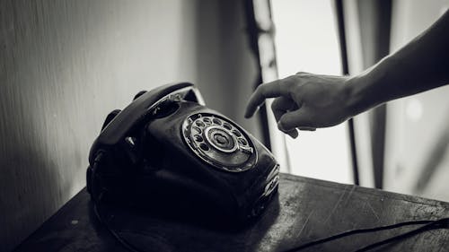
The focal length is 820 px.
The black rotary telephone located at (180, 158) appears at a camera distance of 104.9 cm.
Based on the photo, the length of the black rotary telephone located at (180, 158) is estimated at 24.0 cm.
